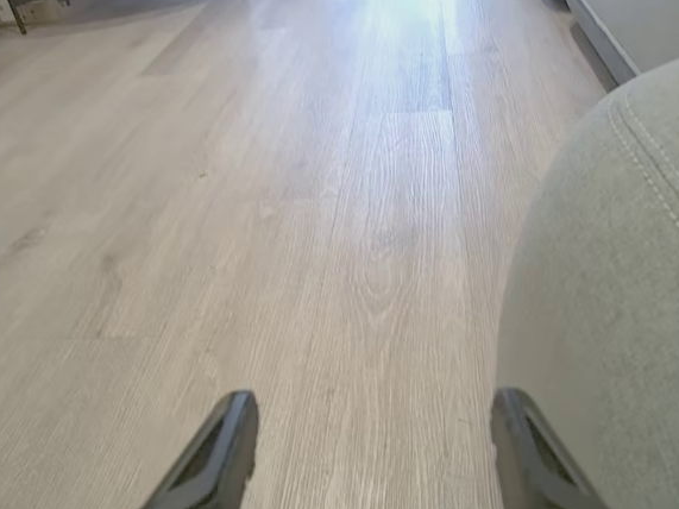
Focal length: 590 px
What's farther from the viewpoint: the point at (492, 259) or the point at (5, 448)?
point at (492, 259)
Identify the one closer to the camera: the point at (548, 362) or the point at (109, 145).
point at (548, 362)
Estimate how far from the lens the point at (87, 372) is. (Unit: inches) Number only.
26.3
